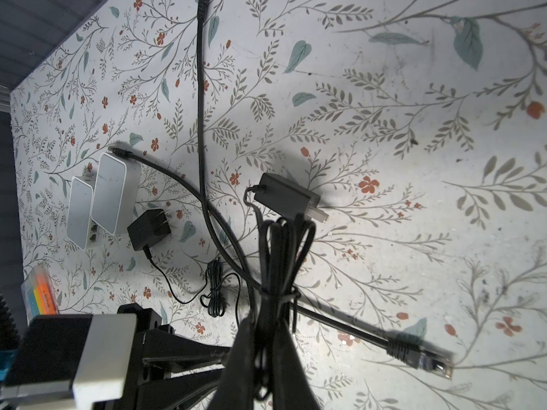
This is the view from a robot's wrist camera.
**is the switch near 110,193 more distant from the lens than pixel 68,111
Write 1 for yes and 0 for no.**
0

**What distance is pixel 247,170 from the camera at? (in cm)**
Its depth is about 25.1 cm.

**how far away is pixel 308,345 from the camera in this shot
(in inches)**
Roughly 9.0 in from the viewpoint.

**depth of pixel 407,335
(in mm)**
Roughly 192 mm from the viewpoint.

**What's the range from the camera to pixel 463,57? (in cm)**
Maybe 16.8 cm.

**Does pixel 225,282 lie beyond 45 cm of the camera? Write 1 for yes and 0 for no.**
0

